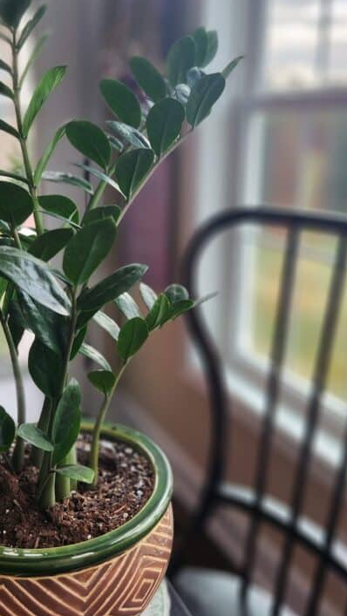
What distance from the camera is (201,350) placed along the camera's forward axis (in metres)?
1.00

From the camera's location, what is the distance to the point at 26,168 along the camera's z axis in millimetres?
387

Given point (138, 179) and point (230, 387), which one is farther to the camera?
point (230, 387)

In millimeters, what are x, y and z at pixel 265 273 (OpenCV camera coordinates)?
(253, -97, 1662)

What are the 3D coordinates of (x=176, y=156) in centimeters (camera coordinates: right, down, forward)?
(1, -45, 176)

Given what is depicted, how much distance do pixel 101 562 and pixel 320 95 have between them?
121cm

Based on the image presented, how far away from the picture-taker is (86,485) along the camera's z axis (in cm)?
46

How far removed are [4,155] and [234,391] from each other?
1219mm

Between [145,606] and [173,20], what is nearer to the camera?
[145,606]

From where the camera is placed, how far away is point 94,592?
0.39m

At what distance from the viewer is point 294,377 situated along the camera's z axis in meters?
1.56

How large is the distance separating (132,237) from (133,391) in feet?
2.05

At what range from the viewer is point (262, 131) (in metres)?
1.58

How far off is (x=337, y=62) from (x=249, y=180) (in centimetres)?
41

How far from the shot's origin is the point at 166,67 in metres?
0.45

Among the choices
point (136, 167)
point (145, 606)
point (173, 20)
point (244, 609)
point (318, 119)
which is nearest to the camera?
point (136, 167)

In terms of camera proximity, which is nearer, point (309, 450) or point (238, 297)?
point (309, 450)

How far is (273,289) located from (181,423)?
600 mm

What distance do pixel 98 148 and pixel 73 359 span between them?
0.47 ft

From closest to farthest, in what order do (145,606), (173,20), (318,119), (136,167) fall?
(136,167) < (145,606) < (318,119) < (173,20)

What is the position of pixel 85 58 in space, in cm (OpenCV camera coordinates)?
(-31, -87, 205)

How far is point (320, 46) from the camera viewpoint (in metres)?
1.36

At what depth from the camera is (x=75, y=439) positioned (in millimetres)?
398
